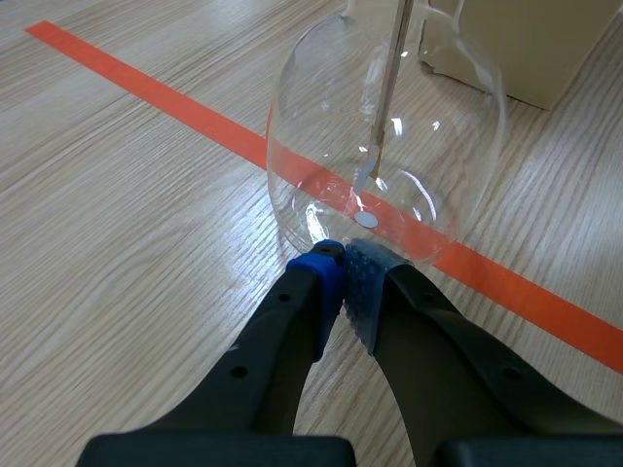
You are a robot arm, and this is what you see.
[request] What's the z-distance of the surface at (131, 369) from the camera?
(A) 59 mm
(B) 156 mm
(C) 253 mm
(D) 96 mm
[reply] B
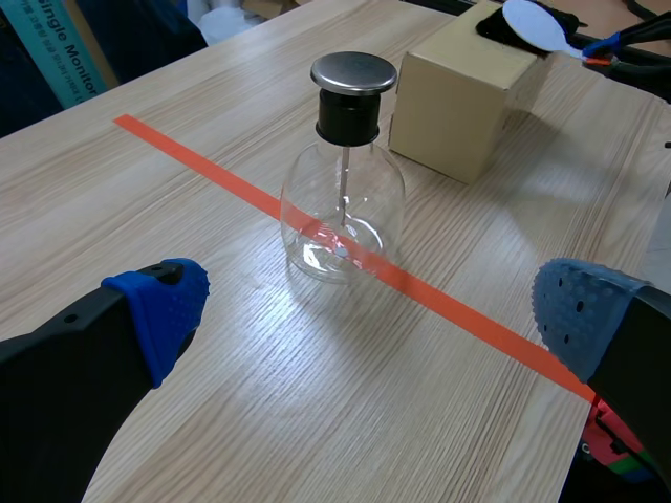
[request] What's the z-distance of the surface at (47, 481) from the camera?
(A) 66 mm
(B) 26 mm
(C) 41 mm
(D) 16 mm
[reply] A
